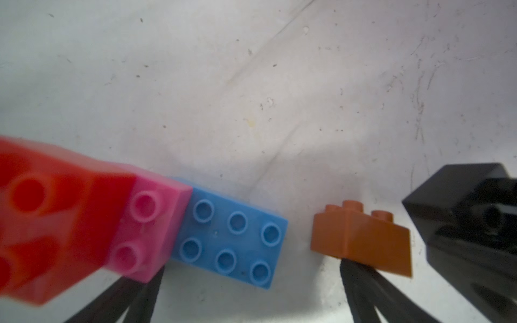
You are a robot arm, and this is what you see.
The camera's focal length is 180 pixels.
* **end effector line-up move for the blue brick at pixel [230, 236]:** left: 1 cm, up: 2 cm
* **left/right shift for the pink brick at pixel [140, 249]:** left: 4 cm
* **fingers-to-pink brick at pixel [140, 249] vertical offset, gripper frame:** up: 4 cm
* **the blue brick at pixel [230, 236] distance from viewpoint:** 8 cm
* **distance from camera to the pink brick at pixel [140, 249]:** 6 cm
